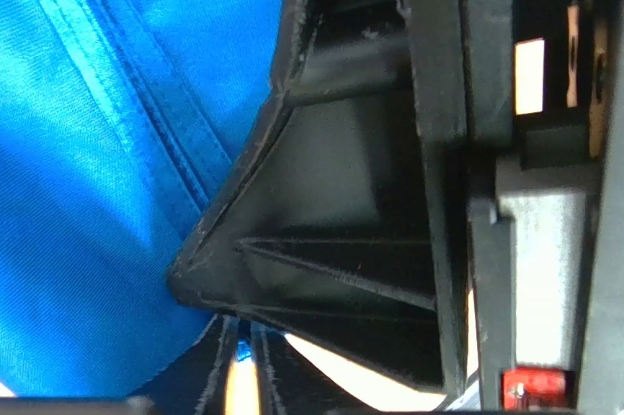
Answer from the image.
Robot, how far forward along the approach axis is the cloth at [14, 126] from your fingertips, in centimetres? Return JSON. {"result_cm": 1.1}
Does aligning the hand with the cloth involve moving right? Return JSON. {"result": false}
